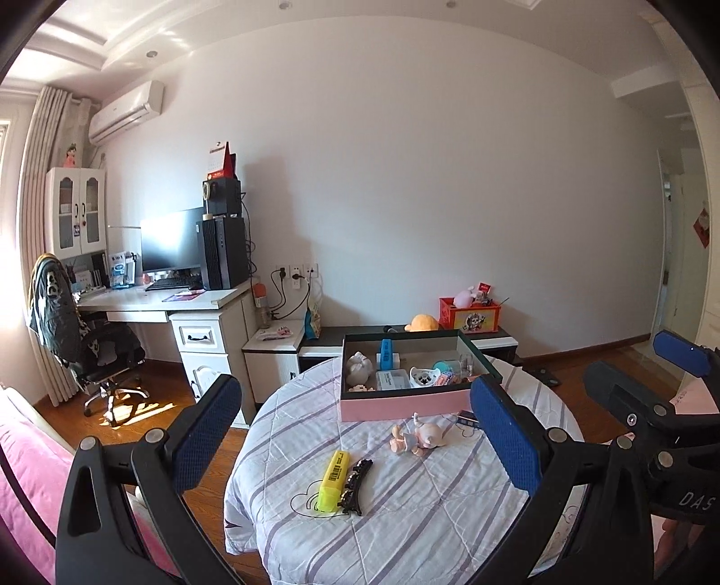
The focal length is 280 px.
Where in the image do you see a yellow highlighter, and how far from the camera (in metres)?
(331,482), 0.284 metres

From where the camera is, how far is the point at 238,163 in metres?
1.481

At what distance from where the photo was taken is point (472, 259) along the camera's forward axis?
1599 millimetres

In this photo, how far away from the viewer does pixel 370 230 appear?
5.160ft

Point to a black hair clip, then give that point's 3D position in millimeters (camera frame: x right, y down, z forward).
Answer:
(355, 485), at (2, 236, 286)

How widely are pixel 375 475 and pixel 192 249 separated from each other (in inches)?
62.73

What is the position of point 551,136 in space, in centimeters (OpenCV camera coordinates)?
(143.6, -115.7, 136.5)

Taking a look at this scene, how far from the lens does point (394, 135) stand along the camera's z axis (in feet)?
4.717

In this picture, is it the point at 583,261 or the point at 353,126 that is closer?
the point at 353,126

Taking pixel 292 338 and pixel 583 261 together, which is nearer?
pixel 292 338

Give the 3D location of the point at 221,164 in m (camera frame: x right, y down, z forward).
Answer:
(-0.702, -0.698, 1.234)

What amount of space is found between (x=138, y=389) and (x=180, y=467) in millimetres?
2039

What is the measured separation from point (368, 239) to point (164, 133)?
1.721 m

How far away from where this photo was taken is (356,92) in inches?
53.99

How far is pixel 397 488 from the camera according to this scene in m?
0.282

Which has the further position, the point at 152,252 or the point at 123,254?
the point at 123,254

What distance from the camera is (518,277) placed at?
1.617 meters

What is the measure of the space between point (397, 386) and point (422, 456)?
14.4cm

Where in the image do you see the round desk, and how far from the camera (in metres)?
[405,517], 0.236 metres

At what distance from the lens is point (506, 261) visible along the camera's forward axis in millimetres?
1595

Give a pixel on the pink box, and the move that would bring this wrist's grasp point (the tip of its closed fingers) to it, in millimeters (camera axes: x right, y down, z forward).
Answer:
(405, 405), offset (84, 142, 288)

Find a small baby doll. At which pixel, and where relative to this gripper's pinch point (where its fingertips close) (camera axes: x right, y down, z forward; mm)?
(416, 439), offset (89, 169, 218)

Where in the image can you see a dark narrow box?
[468,420]
